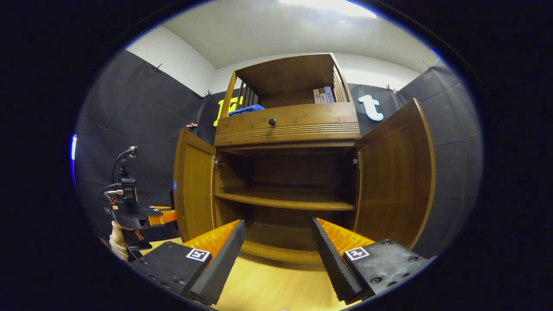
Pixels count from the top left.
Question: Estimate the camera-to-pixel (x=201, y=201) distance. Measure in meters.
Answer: 0.443 m

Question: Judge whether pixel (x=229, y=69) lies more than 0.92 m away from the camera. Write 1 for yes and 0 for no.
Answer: 1

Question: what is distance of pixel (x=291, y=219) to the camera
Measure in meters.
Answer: 0.731 m

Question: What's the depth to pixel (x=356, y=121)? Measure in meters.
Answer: 0.380 m

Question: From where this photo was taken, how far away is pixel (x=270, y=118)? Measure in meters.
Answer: 0.488 m

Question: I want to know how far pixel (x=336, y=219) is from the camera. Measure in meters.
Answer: 0.655 m

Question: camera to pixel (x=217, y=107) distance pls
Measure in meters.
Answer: 1.106 m

